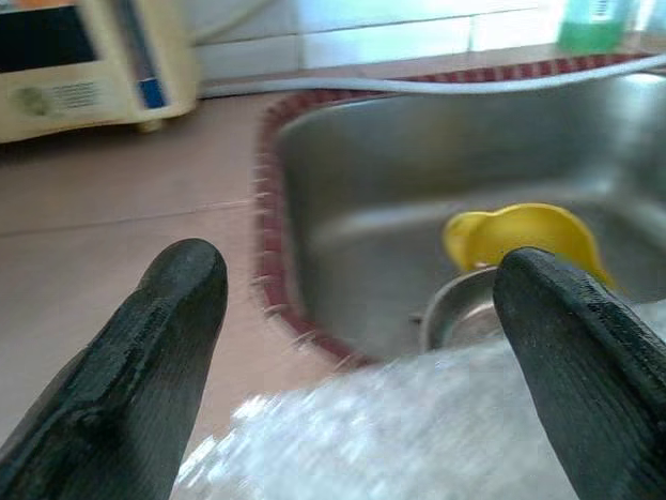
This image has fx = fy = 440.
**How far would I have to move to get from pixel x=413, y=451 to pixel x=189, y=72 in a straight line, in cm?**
33.2 centimetres.

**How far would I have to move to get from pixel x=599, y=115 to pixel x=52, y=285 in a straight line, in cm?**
49.2 centimetres.

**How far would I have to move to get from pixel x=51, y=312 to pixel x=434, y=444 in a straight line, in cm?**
18.3 centimetres.

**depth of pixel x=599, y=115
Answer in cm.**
43.4 centimetres.

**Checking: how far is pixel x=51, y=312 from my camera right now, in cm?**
19.8 centimetres.

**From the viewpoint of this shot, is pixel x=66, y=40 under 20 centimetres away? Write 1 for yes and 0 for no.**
0

